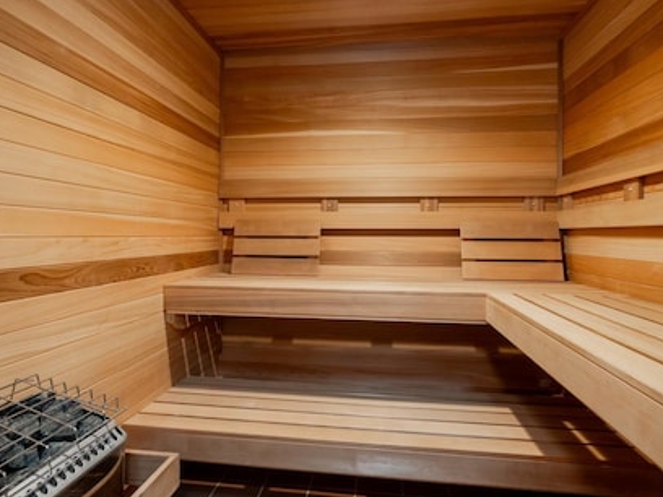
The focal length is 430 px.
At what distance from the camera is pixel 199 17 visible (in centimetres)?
244

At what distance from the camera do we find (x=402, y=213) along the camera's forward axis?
272 cm

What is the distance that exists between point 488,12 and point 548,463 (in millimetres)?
2253

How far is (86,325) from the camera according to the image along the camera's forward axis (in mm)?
1651

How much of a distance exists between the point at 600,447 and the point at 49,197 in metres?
2.31

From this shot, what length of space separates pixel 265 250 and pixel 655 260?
2.02 metres

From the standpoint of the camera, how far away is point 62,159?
1.49m

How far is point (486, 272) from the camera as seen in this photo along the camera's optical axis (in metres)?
2.56

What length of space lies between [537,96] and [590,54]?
0.39 meters

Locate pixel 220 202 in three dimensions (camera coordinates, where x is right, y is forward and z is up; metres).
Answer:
(-0.76, 2.90, 0.32)

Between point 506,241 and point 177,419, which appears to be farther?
point 506,241

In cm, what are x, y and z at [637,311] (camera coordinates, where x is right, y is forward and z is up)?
(114, 162, -23)

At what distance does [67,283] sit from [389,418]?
1484 mm

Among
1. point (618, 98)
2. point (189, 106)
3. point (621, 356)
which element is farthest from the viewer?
point (189, 106)

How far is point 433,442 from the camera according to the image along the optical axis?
5.88 ft

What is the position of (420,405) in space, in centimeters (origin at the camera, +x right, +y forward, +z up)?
(44, 218, -79)

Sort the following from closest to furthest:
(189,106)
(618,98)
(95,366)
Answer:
1. (95,366)
2. (618,98)
3. (189,106)

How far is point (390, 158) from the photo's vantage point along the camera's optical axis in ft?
8.95

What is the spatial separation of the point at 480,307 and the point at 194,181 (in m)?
1.74

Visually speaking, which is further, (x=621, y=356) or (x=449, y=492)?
(x=449, y=492)

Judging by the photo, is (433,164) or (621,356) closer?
(621,356)

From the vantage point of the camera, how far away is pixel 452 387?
8.69 feet

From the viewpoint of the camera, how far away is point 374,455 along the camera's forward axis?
177 centimetres
